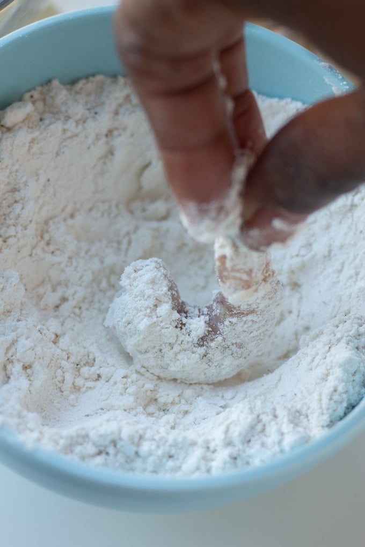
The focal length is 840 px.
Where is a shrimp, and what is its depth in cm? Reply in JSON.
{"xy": [196, 327], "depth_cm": 26.2}
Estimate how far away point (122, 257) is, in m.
0.30
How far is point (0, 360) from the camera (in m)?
0.25
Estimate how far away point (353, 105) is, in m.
0.18
